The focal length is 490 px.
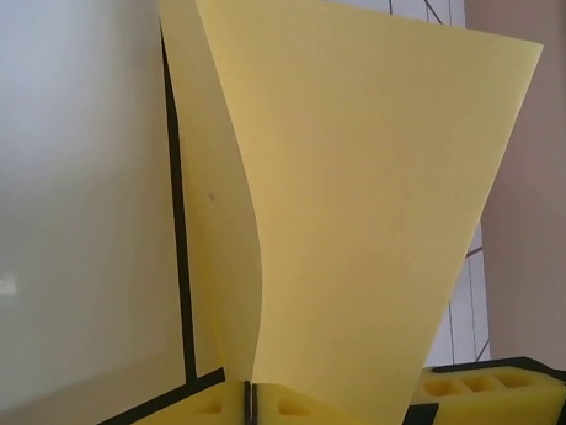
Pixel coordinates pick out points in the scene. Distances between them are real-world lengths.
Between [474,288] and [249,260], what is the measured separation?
42.4cm

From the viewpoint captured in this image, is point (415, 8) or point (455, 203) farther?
point (415, 8)

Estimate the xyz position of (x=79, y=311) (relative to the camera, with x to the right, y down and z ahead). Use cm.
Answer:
(-3.8, 1.9, 8.8)

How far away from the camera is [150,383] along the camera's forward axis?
102 mm

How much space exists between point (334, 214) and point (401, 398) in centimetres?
5.0

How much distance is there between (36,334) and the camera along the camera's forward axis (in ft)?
0.262

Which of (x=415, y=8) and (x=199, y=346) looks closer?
(x=199, y=346)

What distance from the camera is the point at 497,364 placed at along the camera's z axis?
168mm

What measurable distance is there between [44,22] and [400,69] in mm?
77

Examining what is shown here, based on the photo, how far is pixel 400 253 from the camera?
0.392 ft

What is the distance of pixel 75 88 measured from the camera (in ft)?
0.302

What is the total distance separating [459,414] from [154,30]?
133 millimetres

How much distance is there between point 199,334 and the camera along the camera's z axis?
0.119 meters

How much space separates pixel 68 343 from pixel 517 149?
606 mm

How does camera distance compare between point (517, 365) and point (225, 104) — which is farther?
point (517, 365)

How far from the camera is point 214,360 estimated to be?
0.123 m

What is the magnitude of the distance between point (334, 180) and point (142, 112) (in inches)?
1.82

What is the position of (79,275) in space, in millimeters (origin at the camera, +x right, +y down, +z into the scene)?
(-39, 12, 89)

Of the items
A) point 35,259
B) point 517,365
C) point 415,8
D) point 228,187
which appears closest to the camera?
point 35,259

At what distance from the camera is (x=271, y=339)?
0.111 meters

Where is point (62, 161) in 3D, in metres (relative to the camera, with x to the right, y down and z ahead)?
(-0.041, -0.009, 0.088)

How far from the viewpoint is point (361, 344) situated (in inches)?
4.65

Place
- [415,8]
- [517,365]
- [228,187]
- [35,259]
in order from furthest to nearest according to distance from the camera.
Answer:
[415,8], [517,365], [228,187], [35,259]
